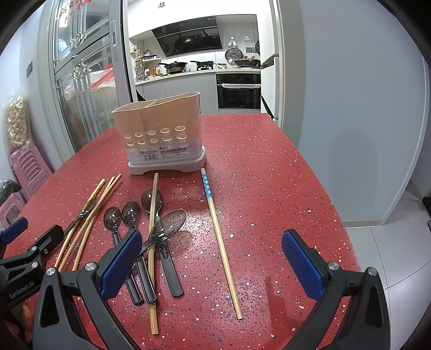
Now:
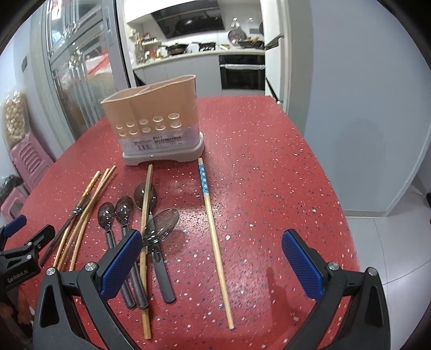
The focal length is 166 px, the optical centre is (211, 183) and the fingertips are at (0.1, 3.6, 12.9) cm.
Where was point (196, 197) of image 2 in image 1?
[200, 201]
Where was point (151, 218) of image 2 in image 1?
[158, 220]
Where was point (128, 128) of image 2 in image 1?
[136, 138]
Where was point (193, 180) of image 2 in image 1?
[197, 187]
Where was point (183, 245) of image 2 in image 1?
[190, 243]
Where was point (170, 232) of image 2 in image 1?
[176, 232]
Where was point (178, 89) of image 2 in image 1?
[185, 103]
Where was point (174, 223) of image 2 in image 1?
[180, 224]
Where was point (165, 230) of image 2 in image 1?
[172, 230]
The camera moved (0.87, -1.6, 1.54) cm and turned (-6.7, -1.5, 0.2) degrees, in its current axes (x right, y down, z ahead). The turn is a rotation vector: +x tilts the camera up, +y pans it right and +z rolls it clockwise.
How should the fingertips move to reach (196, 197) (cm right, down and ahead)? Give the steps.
Match in image 1: (200, 201)
Lens distortion: small
Corrected for the turn = (200, 201) rotated by (6.7, 1.5, -0.2) degrees = (204, 182)
Disparity in y = 182 - 197 = -15 px
Pixels from centre = 182 - 183 = -1 px
Depth = (focal length × move down - pixels from centre × move ahead) / disparity = (166 × (-1.6) - (-1) × 1.54) / (-15) = (-265.6 - (-1.54)) / (-15) = -264.06 / (-15) = 17.6 cm
Right of the camera = (x - centre x) × depth / focal length = (196 - 211) × 17.6 / 166 = -1.6 cm
Down from the camera = (y - centre y) × depth / focal length = (197 - 183) × 17.6 / 166 = 1.5 cm
Offset = (right, down, depth) - fingertips = (-1.6, 1.5, 17.6) - (0.1, 3.6, 12.9) = (-1.7, -2.1, 4.7) cm
If I closed now, would that point be between the fingertips? no
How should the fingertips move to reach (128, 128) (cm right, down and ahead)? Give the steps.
Match in image 1: (136, 138)
Lens distortion: too large to triangulate
Depth ≈ 21.8 cm
Right of the camera ≈ -12.5 cm
Down from the camera ≈ -8.3 cm
Offset = (right, down, depth) - fingertips = (-12.5, -8.3, 21.8) - (0.1, 3.6, 12.9) = (-12.6, -11.9, 8.9) cm
If I closed now, would that point be between the fingertips? no
